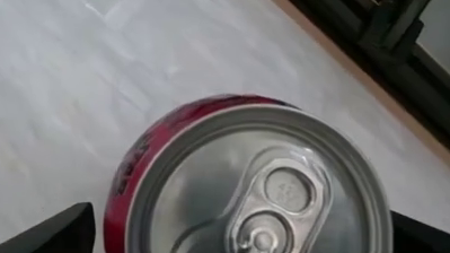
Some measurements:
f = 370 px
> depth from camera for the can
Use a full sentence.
The distance from the camera to the can is 7 cm.
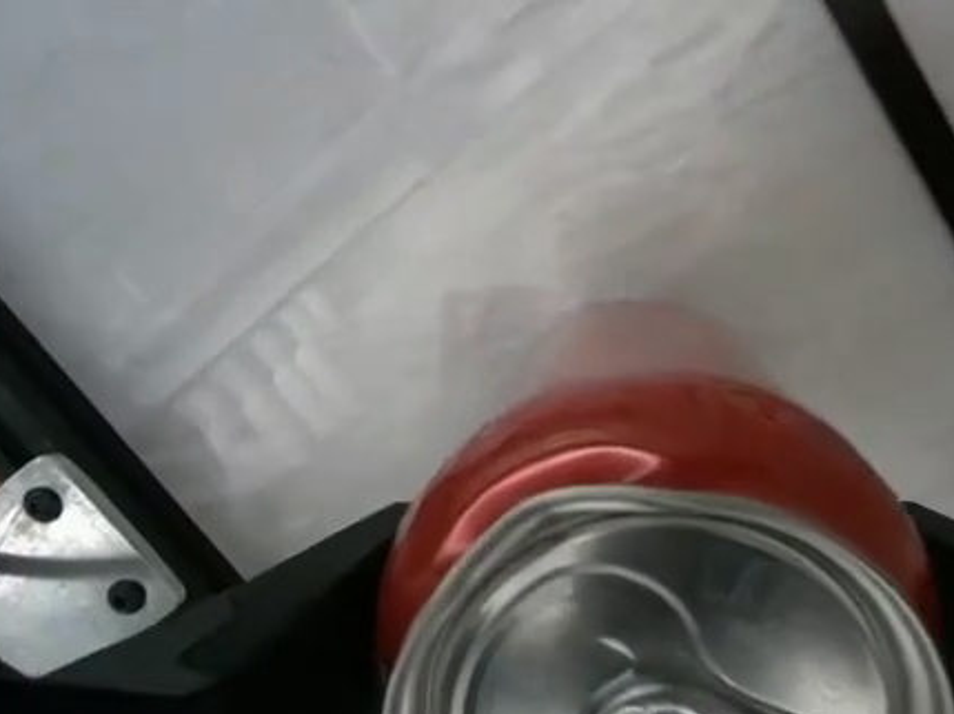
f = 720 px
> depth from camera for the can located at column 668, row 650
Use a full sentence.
The distance from the camera to the can located at column 668, row 650 is 8 cm.
